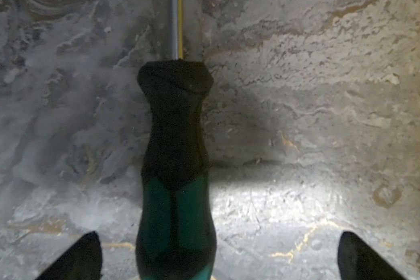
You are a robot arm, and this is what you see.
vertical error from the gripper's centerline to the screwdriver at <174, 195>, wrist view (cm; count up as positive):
+1.5
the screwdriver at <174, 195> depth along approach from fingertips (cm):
1.2
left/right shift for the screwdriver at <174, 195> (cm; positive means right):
-1.7
